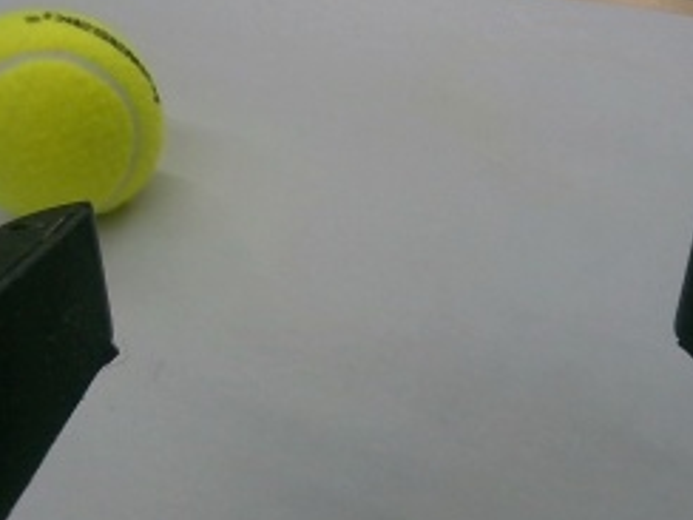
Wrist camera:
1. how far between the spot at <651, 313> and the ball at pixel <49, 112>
18.2 centimetres.
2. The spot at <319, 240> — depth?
20.7 centimetres.
